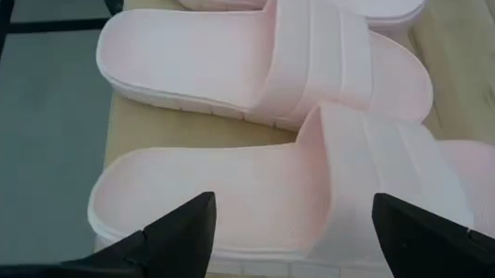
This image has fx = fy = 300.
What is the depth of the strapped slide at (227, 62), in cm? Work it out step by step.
Actual size ≈ 23.2 cm
Edge pixels: (100, 70), (408, 51)
Size in the image = sqrt((408 - 100)^2 + (70 - 51)^2) = 309 px
Distance = focal length * actual size / size in the image = 300 * 23.2 / 309 = 22.5 cm
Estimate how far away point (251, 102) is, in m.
0.21
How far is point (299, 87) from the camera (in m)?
0.19
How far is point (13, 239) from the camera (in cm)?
114.4
